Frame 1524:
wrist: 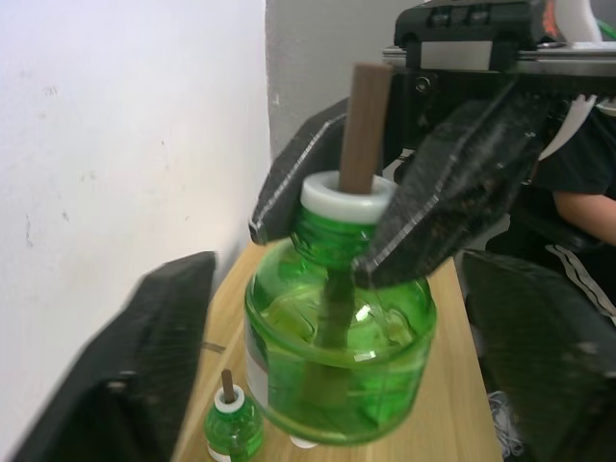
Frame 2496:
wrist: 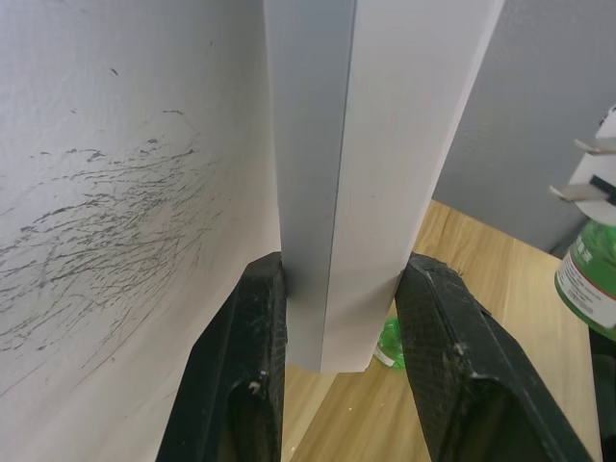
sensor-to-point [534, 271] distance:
53.4 centimeters
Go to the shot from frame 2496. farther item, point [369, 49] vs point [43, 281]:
point [43, 281]
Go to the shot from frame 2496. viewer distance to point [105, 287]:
9.5 centimeters
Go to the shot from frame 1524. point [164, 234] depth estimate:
35.6 centimeters
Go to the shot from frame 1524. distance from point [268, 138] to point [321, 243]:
64.8 centimeters
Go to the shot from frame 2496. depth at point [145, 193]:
9.2 centimeters
